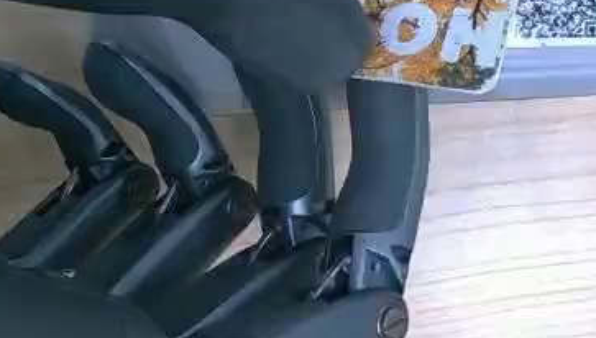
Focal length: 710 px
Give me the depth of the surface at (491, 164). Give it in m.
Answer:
0.183 metres.
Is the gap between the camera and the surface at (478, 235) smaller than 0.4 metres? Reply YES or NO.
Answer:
YES.
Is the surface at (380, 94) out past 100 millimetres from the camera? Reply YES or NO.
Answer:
YES.
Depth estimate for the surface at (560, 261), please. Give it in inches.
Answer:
7.4 inches.
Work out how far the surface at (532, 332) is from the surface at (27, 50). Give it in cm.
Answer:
15.6 centimetres.
